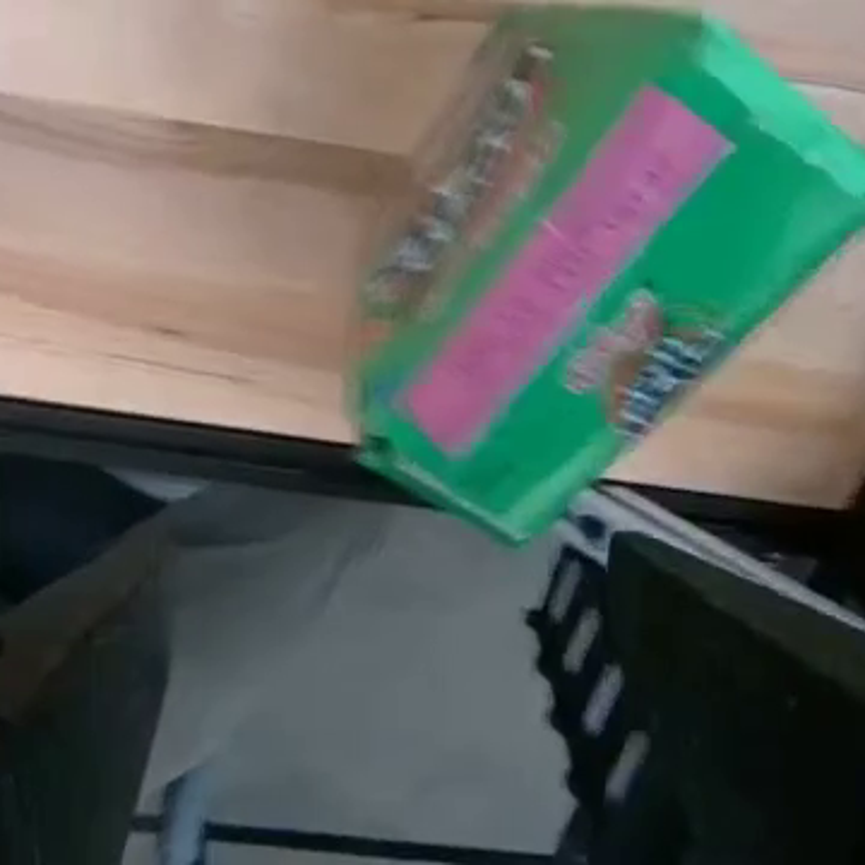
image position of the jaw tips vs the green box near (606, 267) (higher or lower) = Lower.
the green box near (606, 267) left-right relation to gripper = Right.
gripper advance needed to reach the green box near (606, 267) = 1.8 centimetres.
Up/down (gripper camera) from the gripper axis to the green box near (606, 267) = Up.
